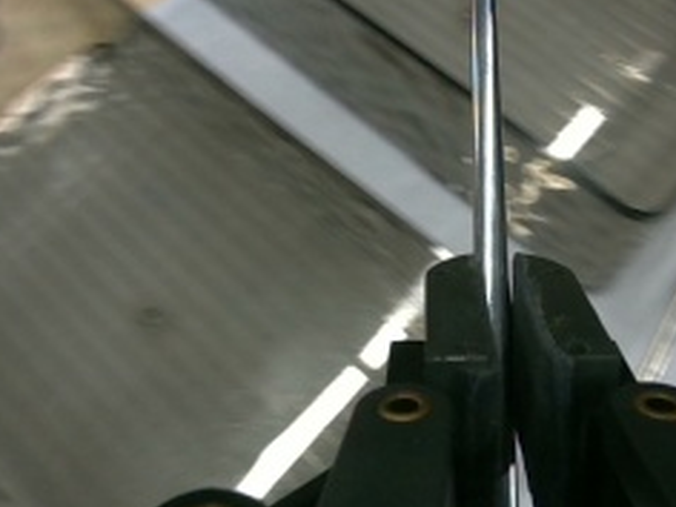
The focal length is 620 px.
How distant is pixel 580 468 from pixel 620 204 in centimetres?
20.1

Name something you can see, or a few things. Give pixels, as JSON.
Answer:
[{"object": "chopstick", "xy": [485, 93]}]

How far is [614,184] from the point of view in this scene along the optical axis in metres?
0.248

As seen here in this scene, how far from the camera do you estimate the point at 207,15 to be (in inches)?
12.55

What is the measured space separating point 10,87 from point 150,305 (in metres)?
0.129

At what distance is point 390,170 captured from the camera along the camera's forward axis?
27.1 cm

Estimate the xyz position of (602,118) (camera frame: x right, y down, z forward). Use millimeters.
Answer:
(117, -60, 260)

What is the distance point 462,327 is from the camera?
0.080 m

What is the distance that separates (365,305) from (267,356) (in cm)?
4.2

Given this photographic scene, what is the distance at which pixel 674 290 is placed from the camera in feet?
0.749

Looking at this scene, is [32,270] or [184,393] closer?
[184,393]

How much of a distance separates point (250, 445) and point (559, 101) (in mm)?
193

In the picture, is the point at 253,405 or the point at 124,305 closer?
the point at 253,405

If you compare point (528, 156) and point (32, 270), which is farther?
point (32, 270)

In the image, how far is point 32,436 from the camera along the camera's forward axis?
0.839ft

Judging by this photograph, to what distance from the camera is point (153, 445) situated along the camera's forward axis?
0.244 m

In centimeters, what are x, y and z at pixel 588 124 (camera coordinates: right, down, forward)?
(11.0, -5.7, 26.1)

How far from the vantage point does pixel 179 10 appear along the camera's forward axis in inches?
12.71
